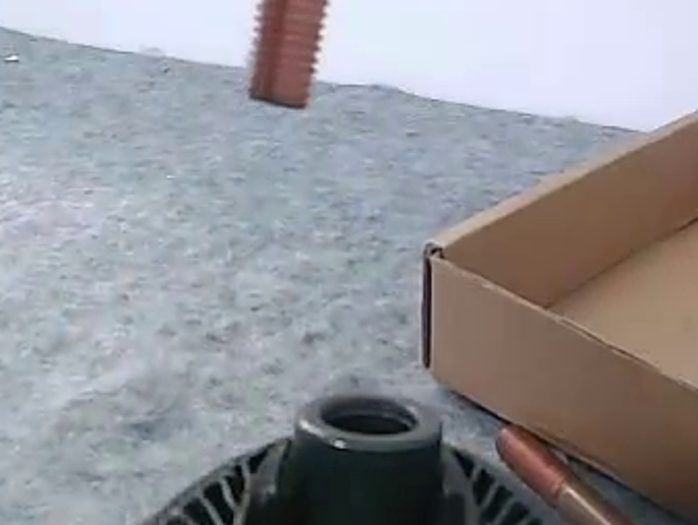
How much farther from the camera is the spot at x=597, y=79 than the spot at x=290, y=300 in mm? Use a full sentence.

Relative to the spot at x=290, y=300, the spot at x=597, y=79 is further back by 120 millimetres.

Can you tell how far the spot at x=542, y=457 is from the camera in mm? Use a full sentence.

The spot at x=542, y=457 appears at a camera distance of 221 millimetres.

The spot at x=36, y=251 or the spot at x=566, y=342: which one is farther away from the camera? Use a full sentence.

In this photo, of the spot at x=36, y=251 and the spot at x=566, y=342, the more distant one is the spot at x=36, y=251.

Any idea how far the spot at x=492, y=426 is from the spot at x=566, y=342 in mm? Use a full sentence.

The segment joining the spot at x=492, y=426 and the spot at x=566, y=342 has a length of 39 millimetres.

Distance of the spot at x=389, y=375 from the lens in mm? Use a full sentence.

The camera sees the spot at x=389, y=375 at a depth of 269 millimetres.

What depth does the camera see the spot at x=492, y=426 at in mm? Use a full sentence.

The distance from the camera to the spot at x=492, y=426 is 246 millimetres.

